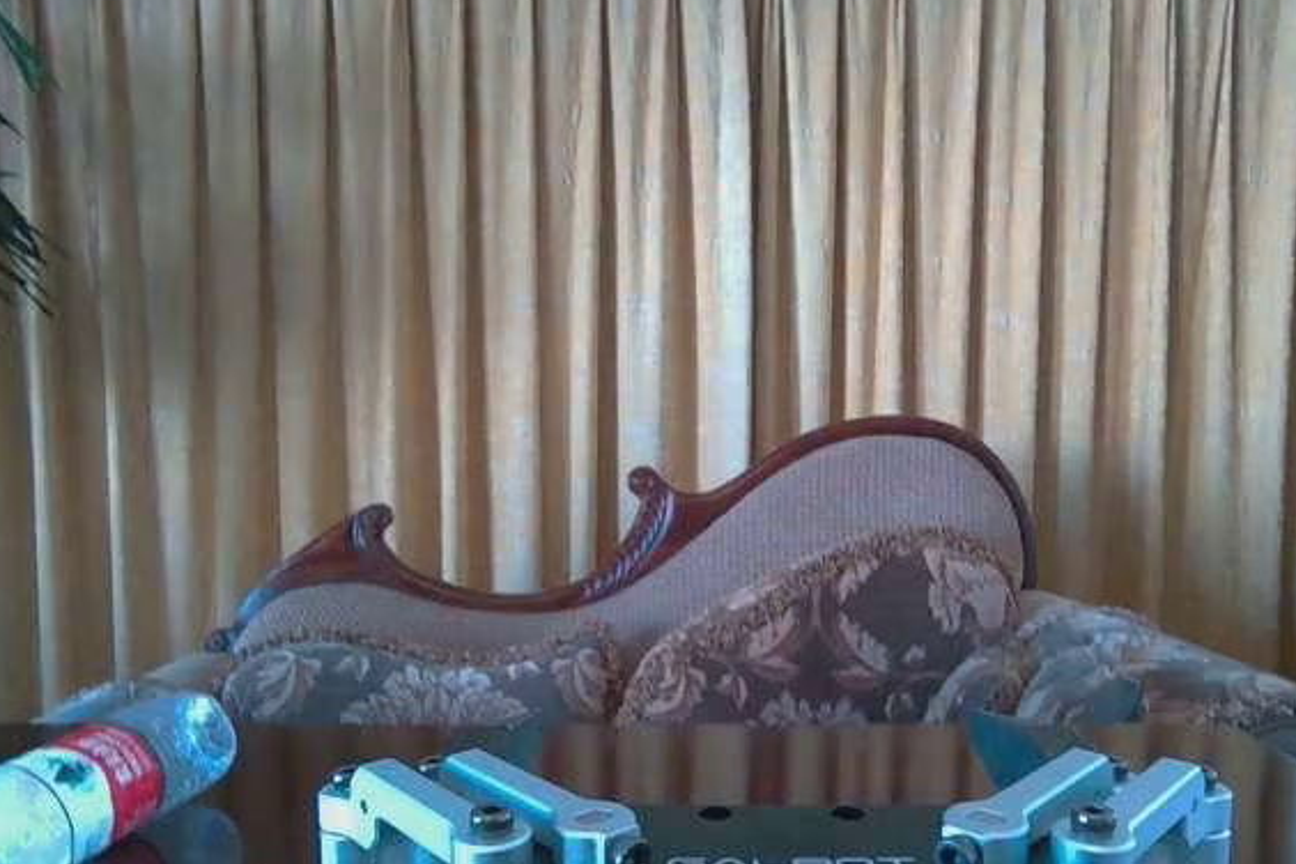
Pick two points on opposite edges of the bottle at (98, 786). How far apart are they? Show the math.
Physical span ≈ 6.0 cm
Edge pixels: (73, 732), (121, 836)
Span in pixels = √((121 - 73)² + (836 - 732)²) = 115 px
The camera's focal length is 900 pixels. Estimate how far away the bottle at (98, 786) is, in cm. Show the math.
Distance from the camera = focal length × physical span / span in pixels = 900 × 6.0 / 115 = 47.0 cm
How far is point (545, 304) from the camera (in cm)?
233.8
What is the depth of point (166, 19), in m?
2.246
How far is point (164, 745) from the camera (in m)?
0.498
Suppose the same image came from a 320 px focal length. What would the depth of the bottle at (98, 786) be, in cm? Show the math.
Distance from the camera = focal length × physical span / span in pixels = 320 × 6.0 / 115 = 16.7 cm
